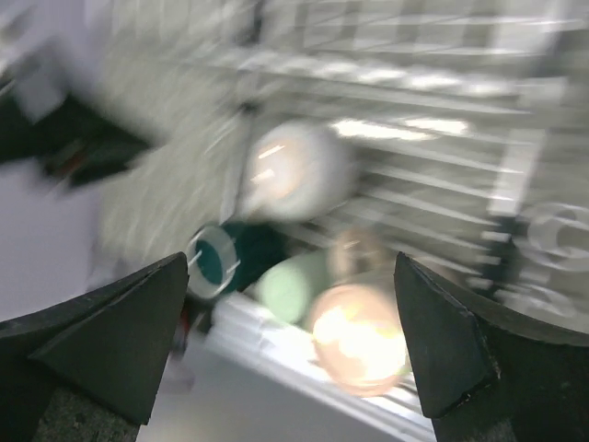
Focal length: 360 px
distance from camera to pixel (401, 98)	0.391 metres
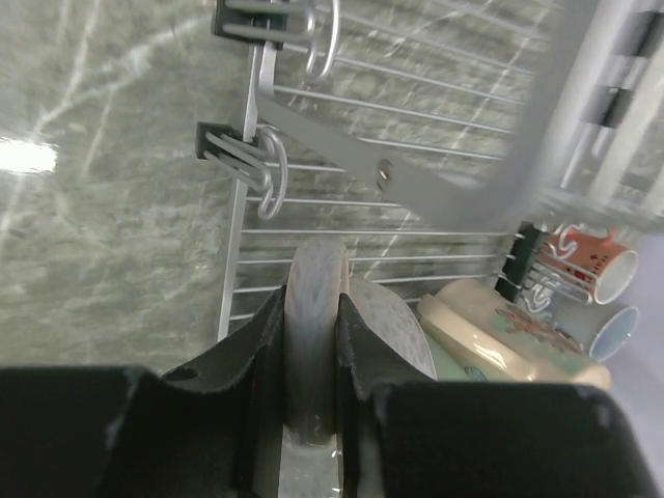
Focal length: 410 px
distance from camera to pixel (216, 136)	0.221 metres
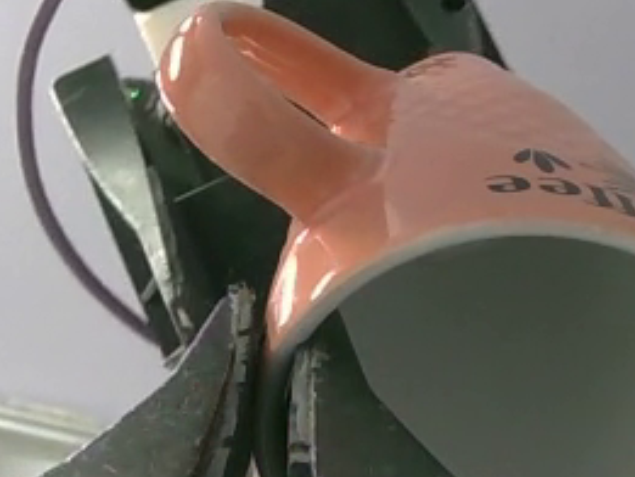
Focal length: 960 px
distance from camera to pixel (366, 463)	0.084 metres
